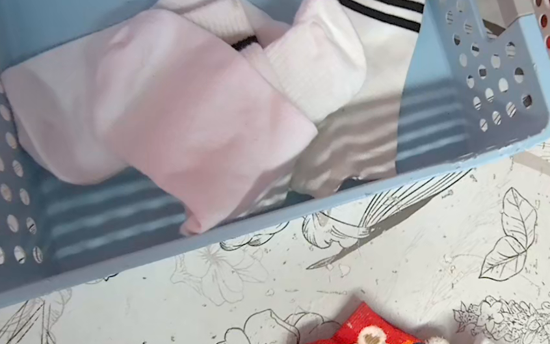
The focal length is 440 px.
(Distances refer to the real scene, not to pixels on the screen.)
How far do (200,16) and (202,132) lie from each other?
81mm

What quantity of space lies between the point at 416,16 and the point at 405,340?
205mm

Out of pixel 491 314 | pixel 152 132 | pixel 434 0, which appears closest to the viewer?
pixel 152 132

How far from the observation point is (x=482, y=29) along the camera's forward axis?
0.836 ft

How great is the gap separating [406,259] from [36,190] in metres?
0.22

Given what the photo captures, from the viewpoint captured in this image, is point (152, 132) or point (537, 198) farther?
point (537, 198)

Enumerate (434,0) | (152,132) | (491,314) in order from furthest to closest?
1. (434,0)
2. (491,314)
3. (152,132)

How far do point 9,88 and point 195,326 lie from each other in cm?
15.8

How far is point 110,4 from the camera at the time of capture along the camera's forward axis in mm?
305

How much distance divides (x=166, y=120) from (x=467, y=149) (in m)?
0.19

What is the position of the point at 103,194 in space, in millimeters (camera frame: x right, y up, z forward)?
(-95, -13, 285)

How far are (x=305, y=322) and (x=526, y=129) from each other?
17.2cm

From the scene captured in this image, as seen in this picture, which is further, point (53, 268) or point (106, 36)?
point (106, 36)

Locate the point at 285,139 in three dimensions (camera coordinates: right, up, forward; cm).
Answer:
(0.8, 1.6, 23.9)

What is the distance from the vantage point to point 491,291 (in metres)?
0.28

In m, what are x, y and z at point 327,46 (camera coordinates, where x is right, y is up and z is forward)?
(0.032, 0.068, 0.255)

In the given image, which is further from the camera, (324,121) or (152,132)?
(324,121)

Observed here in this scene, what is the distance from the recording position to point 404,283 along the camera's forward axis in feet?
0.91

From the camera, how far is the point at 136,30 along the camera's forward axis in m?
0.27

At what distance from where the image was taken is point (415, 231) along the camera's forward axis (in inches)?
11.14

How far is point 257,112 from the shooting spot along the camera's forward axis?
242 millimetres

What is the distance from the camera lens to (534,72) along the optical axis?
21.5 centimetres

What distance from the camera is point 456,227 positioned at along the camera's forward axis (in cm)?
28.3
